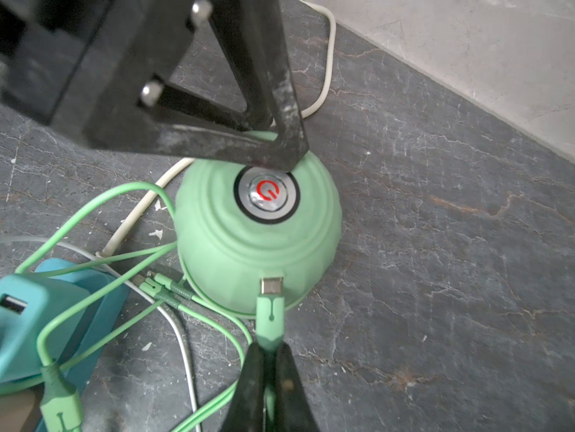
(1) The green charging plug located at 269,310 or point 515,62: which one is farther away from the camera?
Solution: point 515,62
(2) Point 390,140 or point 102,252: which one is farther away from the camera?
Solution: point 390,140
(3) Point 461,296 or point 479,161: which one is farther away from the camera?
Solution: point 479,161
